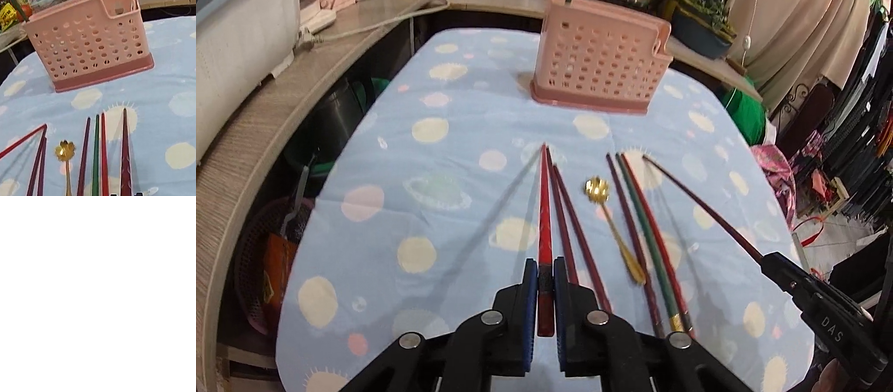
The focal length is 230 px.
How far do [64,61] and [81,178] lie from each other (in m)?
0.208

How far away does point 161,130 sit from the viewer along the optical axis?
10.36 inches

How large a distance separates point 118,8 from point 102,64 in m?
0.106

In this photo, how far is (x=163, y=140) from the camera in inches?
9.91

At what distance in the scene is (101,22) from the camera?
335 mm

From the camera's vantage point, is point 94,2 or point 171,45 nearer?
point 94,2

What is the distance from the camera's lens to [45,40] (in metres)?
0.361

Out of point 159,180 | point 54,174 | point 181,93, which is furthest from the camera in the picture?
point 181,93

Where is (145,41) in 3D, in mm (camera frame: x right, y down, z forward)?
(74, -94, 360)

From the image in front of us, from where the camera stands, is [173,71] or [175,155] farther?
[173,71]

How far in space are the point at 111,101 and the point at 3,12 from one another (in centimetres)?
95.5

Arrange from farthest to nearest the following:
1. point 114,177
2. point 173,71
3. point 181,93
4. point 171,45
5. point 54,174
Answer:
point 171,45 > point 173,71 > point 181,93 > point 54,174 > point 114,177

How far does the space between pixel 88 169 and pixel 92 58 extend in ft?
0.628

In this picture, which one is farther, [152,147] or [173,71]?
[173,71]

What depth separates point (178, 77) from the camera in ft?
1.092

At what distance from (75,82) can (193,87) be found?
0.663 feet

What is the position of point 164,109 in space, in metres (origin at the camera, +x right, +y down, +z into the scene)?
(0.087, 0.014, 0.288)

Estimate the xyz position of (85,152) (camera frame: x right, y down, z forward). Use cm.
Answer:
(-1.6, 6.8, 27.6)

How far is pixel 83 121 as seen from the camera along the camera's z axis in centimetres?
32.7

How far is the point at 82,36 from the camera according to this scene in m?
0.352

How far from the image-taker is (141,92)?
0.331 m

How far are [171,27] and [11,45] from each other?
0.443 m

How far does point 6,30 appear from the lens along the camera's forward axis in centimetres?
97.6
